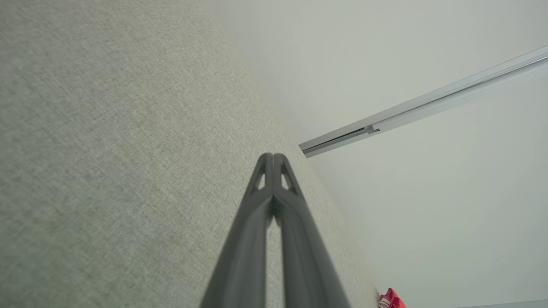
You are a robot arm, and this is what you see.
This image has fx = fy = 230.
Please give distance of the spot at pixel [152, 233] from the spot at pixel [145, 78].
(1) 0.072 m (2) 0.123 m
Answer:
2
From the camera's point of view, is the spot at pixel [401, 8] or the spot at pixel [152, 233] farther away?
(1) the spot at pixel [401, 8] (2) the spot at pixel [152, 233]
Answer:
1
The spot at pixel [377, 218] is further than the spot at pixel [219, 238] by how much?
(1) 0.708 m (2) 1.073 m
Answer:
1
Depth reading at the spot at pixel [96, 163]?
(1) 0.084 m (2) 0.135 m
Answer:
2
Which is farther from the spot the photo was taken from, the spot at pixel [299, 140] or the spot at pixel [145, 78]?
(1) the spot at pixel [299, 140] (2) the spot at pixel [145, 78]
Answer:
1
